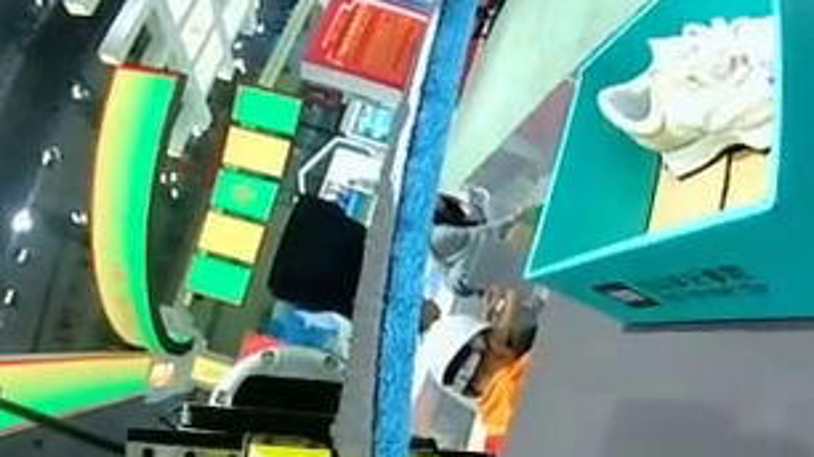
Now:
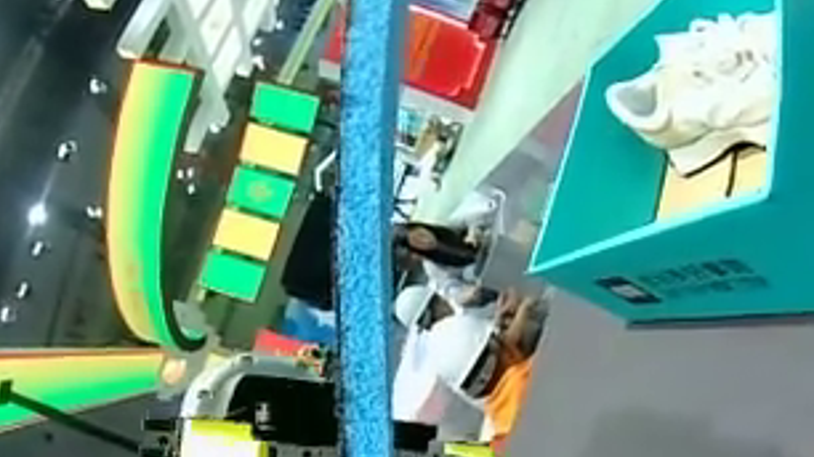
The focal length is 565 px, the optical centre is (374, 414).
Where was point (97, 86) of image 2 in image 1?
[78, 92]
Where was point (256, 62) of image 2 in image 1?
[237, 65]
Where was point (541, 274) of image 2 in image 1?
[537, 279]
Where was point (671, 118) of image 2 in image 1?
[665, 122]
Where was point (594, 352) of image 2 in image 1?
[593, 354]
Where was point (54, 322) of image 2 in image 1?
[40, 328]
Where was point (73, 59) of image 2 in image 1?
[53, 66]
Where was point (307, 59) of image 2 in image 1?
[288, 62]
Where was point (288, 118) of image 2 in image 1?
[271, 121]
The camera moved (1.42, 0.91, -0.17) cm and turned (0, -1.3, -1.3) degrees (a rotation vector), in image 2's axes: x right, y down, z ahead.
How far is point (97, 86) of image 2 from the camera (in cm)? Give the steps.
Same point in image 1: (78, 92)
Lens distortion: too large to triangulate
Estimated depth ≈ 589.2 cm
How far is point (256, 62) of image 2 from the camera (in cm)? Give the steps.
Same point in image 1: (237, 65)
Lens distortion: too large to triangulate
Estimated depth ≈ 716.5 cm
